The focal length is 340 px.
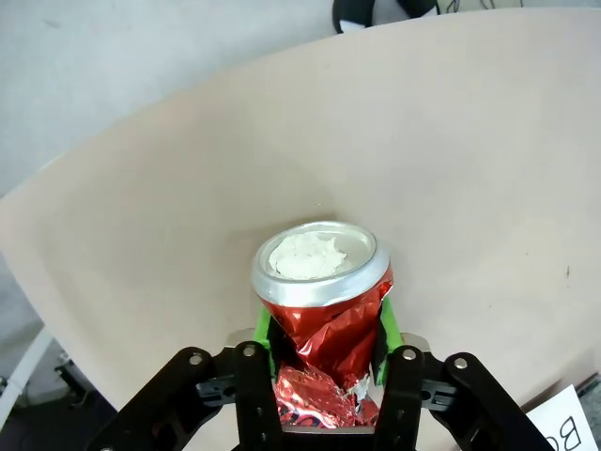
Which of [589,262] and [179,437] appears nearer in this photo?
[179,437]

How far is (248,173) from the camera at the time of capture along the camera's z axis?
0.138 meters

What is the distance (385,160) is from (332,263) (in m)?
0.052

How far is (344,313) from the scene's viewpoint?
116 mm

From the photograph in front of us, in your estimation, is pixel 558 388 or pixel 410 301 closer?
pixel 410 301

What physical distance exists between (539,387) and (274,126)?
0.314m

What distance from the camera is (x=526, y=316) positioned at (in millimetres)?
192

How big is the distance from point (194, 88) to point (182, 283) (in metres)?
0.088

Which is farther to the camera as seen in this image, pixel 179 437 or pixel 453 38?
pixel 453 38

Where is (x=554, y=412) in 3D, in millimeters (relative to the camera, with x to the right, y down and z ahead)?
(239, 172, 222)

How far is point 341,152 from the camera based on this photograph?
13.9 cm

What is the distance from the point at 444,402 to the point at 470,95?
12.7cm

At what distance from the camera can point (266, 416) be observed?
0.266 ft

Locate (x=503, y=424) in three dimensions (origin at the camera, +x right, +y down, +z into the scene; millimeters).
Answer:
(54, 52, 69)

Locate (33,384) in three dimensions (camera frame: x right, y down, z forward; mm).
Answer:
(-1023, 589, 911)

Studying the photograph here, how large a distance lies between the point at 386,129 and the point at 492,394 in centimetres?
10.8

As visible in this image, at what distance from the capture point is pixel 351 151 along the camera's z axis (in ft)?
0.455

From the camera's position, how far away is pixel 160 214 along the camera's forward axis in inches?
5.52

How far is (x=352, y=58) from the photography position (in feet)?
0.406

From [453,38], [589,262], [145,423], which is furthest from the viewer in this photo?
[589,262]

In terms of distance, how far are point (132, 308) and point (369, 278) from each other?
119mm

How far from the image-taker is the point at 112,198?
135mm

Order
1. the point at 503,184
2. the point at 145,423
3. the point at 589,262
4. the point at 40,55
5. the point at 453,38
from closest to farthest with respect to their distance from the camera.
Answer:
the point at 145,423, the point at 453,38, the point at 503,184, the point at 589,262, the point at 40,55
